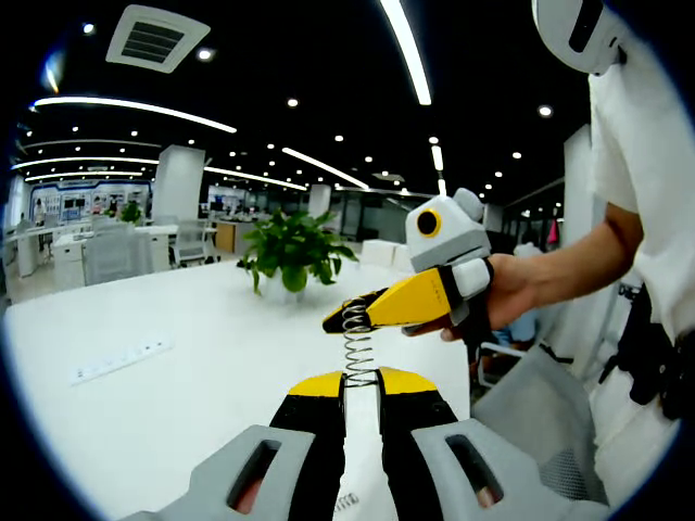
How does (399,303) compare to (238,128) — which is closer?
(399,303)

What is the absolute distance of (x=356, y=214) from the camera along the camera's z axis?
5.560 metres

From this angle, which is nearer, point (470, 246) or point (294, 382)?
point (470, 246)

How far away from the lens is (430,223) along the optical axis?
0.213 meters

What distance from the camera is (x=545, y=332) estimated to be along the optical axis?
0.852 meters

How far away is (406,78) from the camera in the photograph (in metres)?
2.118

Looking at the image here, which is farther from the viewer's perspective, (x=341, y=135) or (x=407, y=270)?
(x=341, y=135)

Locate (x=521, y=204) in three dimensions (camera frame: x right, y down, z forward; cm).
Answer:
(426.2, -155.7, 469.2)

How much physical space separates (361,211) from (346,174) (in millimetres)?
1004

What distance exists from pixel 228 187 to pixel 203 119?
2940 mm

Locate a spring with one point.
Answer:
(355, 346)

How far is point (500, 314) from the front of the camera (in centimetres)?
19.9

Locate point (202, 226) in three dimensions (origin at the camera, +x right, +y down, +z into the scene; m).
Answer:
(-2.012, -0.504, 2.495)

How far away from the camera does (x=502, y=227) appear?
5.410 metres

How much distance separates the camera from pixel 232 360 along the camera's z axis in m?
0.381

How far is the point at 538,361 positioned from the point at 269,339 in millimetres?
542

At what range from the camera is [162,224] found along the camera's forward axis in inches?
99.92

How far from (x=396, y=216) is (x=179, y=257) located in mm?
4675
